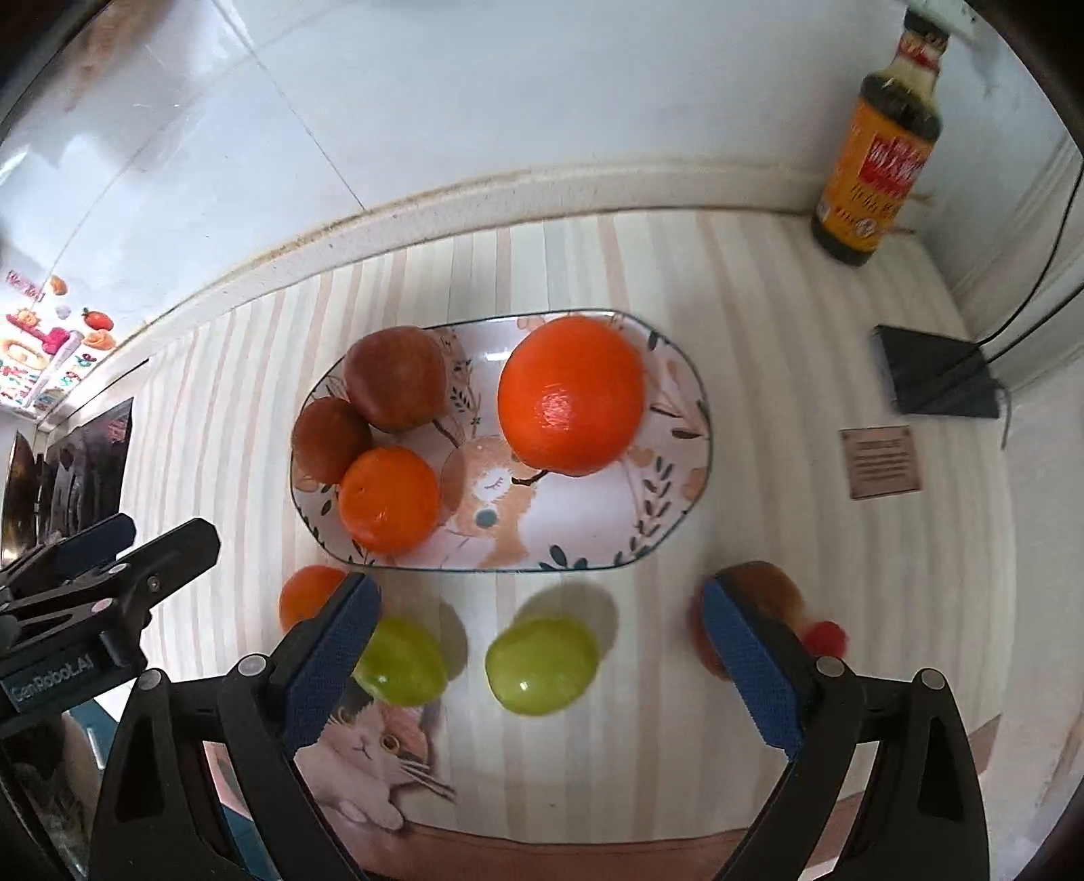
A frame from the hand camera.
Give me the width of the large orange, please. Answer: 7.4 centimeters
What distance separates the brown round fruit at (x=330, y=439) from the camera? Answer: 23.1 centimeters
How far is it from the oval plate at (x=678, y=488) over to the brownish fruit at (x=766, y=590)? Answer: 7.7 centimeters
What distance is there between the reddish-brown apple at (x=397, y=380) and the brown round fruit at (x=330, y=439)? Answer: 5.5 centimeters
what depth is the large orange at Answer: 18.9 centimeters
